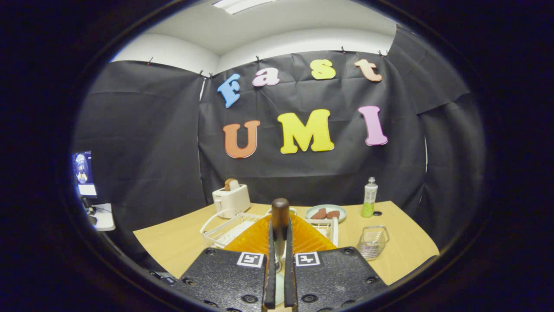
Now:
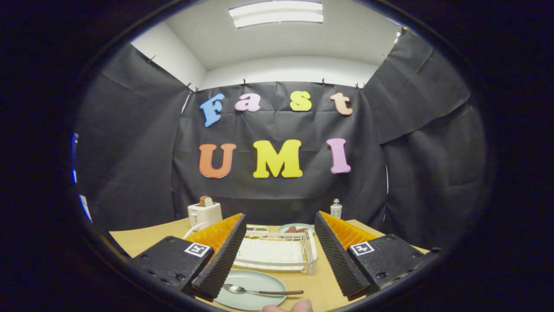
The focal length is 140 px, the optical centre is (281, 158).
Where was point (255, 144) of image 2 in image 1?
[279, 117]
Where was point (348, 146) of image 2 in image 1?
[383, 114]
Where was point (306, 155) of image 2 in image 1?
[336, 125]
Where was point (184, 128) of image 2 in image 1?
[205, 113]
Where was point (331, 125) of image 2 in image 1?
[361, 92]
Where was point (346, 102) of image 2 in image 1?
[373, 68]
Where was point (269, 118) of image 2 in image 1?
[291, 89]
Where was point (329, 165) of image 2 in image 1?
[363, 136]
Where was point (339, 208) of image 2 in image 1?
[374, 188]
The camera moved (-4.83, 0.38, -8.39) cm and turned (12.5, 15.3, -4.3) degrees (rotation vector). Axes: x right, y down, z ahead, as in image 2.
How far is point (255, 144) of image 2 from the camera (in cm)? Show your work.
In image 1: (279, 117)
Lens distortion: too large to triangulate
Depth by eye ~ 102.5 cm
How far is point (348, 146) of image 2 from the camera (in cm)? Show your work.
In image 1: (383, 114)
Lens distortion: too large to triangulate
Depth by eye ~ 100.1 cm
